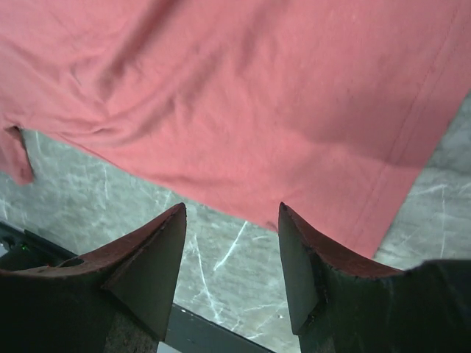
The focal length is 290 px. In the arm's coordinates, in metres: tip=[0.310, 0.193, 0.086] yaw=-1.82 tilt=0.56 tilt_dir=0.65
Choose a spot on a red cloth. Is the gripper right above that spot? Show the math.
Red cloth: pixel (247, 106)
Spot straight below the gripper: (280, 154)
Error right in the image ≈ -0.025 m
Error up in the image ≈ 0.032 m
Image right, in the arm's axes = (cos(yaw), sin(yaw)) = (cos(-1.82), sin(-1.82)) = (-0.247, -0.969)
Image up, in the arm's axes = (-sin(yaw), cos(yaw)) = (0.969, -0.247)
Move = error right × image right + error up × image up = -0.025 × (-0.247, -0.969) + 0.032 × (0.969, -0.247) = (0.037, 0.016) m
Target = tip + move = (0.310, 0.193) + (0.037, 0.016) = (0.347, 0.209) m
Distance to move = √(0.037² + 0.016²) = 0.040 m
Lined up (within 0.02 m)? 0.040 ≥ 0.02, so no
